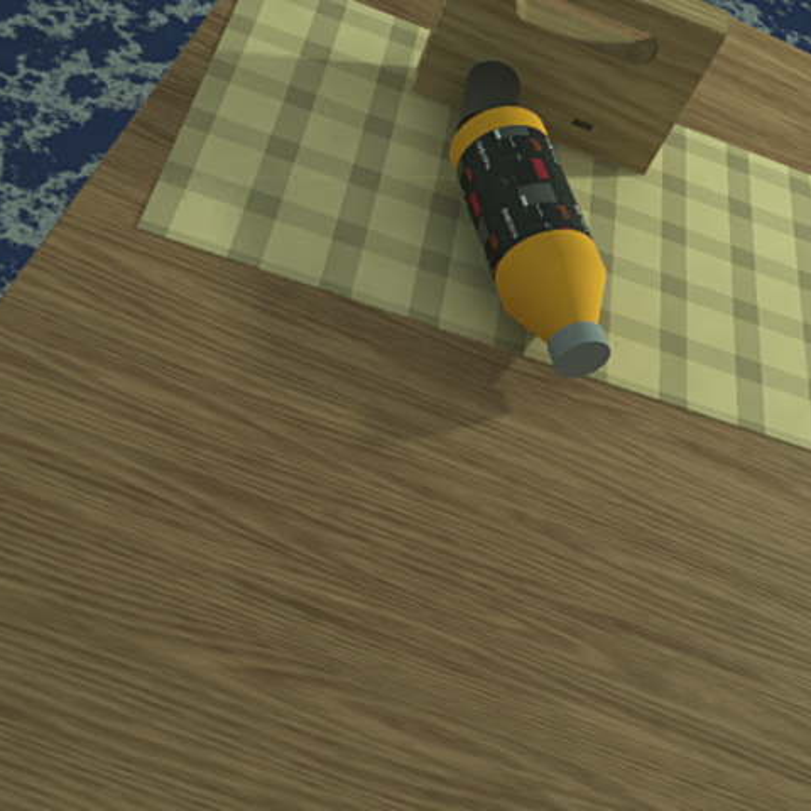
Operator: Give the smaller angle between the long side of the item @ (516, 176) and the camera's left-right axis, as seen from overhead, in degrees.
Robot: around 76°
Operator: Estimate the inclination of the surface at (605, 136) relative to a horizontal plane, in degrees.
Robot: around 90°
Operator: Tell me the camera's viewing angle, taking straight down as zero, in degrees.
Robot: around 41°
